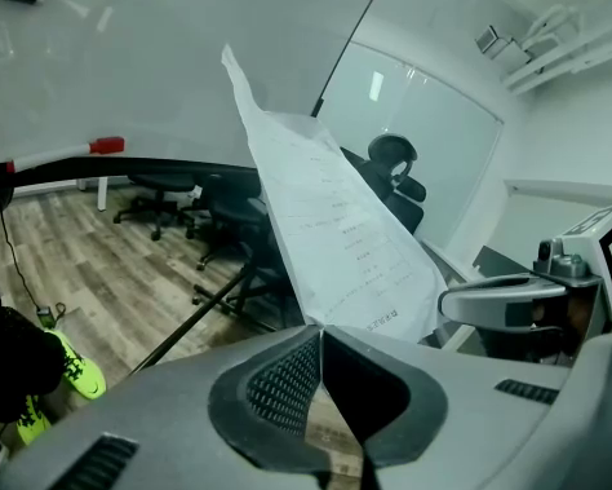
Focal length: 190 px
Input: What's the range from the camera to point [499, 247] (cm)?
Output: Approximately 153.4 cm.
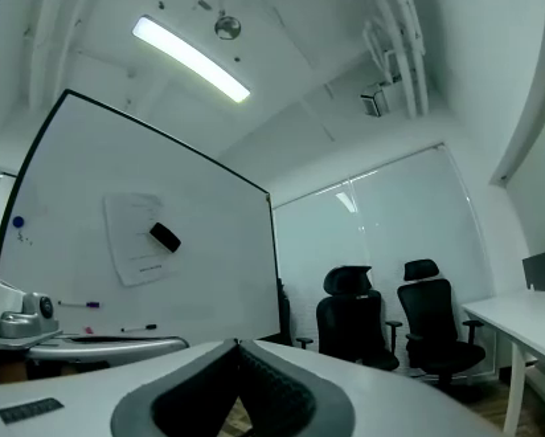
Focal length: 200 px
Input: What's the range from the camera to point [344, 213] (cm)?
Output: Approximately 246.0 cm.
